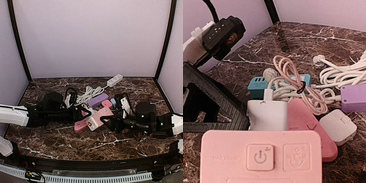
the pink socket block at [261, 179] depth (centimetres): 7.2
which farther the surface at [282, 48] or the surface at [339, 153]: surface at [282, 48]
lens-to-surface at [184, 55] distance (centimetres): 18.1
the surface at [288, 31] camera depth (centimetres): 71.1
